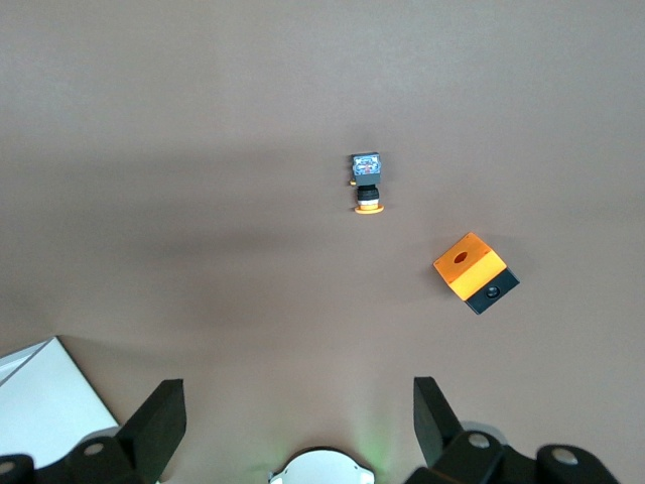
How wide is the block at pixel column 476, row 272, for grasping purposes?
95 millimetres
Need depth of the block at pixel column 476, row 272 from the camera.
497 millimetres
